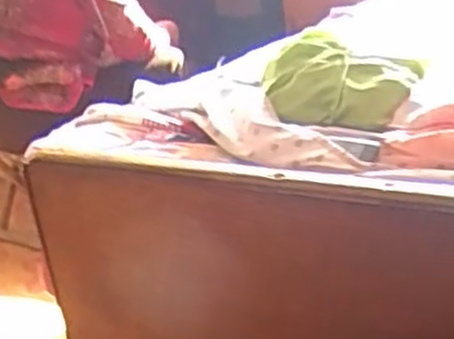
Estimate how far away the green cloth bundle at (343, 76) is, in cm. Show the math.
Endpoints: (267, 64), (401, 107)
Physical span: about 16.7 cm
Span in pixels = sqrt((401 - 267)^2 + (107 - 64)^2) = 141 px
Focal length: about 770 px
Depth = focal length * physical span / span in pixels = 770 * 16.7 / 141 = 91.2 cm
